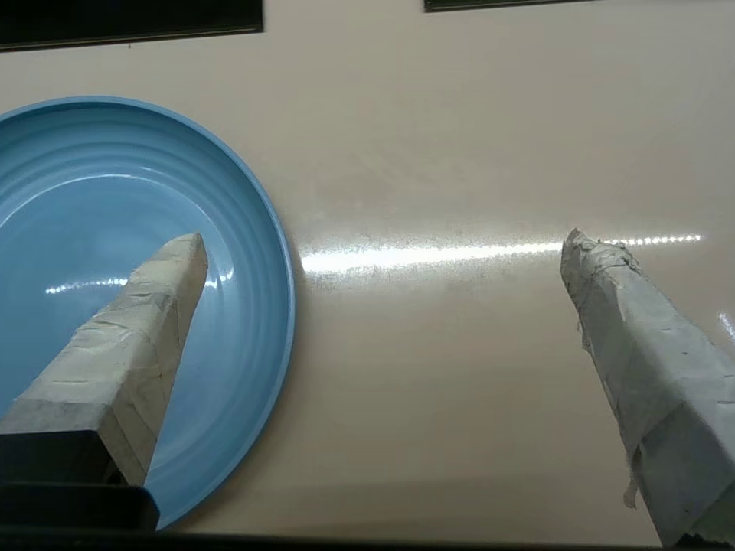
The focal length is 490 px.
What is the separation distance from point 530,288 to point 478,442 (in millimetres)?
76

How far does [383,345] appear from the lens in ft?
0.771

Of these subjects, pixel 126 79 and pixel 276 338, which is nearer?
pixel 276 338

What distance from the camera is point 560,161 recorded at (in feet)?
0.826

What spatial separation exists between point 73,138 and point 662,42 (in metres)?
0.306

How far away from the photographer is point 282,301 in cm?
21.9

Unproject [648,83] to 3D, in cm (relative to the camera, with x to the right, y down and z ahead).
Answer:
(14.4, -9.9, 26.0)

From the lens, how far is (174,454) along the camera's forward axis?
0.705 ft

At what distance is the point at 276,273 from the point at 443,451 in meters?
0.111

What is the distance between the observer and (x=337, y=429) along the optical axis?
0.228 m

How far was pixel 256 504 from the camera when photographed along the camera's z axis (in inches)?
8.73

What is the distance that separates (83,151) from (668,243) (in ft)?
0.958

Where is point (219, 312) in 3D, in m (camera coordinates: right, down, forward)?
(-0.071, 0.018, 0.234)

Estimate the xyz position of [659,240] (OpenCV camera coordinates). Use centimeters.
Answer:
(14.1, -1.7, 24.5)

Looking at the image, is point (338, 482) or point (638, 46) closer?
point (338, 482)

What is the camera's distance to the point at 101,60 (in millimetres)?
261

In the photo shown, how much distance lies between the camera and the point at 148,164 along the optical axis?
24.5 cm

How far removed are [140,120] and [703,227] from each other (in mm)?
278

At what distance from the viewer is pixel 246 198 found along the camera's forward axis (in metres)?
0.230

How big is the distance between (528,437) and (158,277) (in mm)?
186
